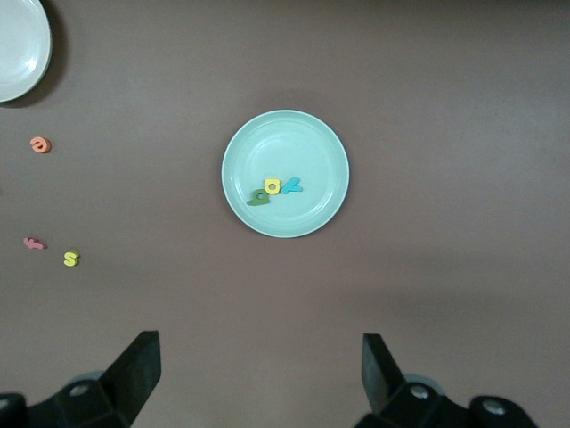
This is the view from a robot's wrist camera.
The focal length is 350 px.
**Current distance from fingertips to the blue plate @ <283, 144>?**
About 421 millimetres from the blue plate @ <283, 144>.

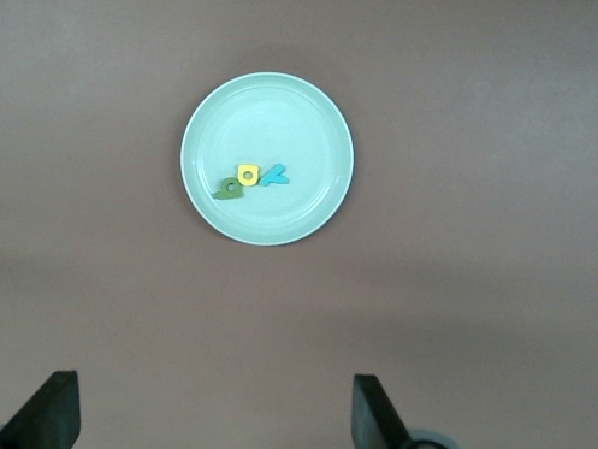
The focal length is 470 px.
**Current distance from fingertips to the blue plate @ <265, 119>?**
About 420 millimetres from the blue plate @ <265, 119>.

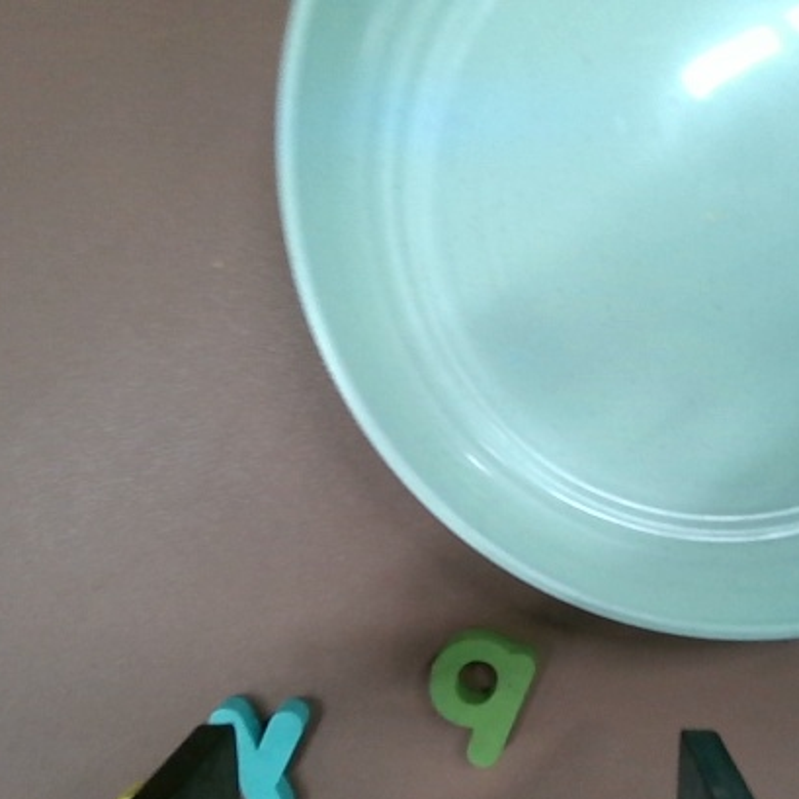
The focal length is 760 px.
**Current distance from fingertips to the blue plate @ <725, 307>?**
About 116 millimetres from the blue plate @ <725, 307>.

